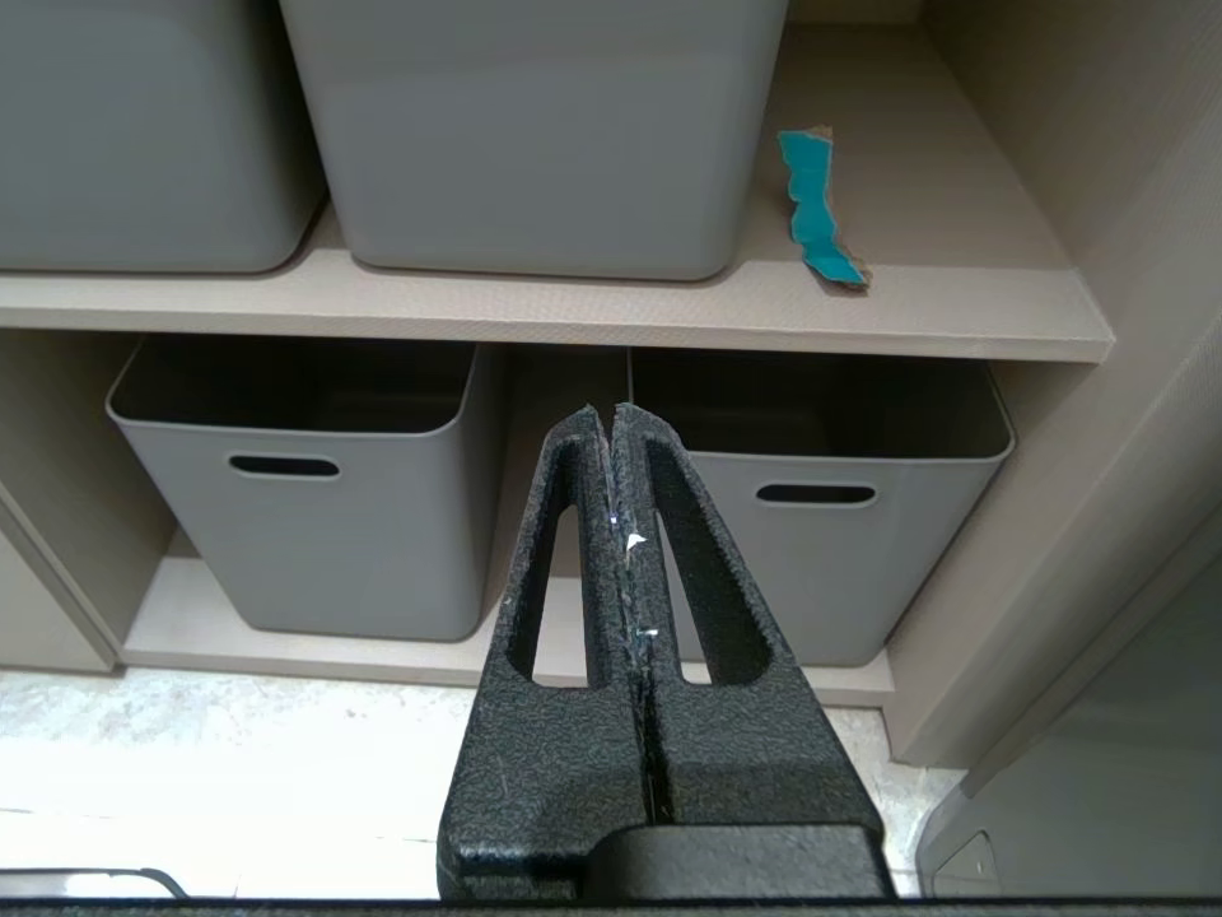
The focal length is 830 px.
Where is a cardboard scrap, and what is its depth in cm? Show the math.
Pixel: (806, 144)
Endpoints: (797, 130), (839, 284)
Size in pixels = sqrt((839 - 797)^2 + (284 - 130)^2) = 160 px
True size ≈ 9.7 cm
Depth = focal length * true size / size in pixels = 830 * 9.7 / 160 = 50.3 cm
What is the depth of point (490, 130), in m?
0.41
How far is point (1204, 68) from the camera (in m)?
0.40
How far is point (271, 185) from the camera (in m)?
0.46
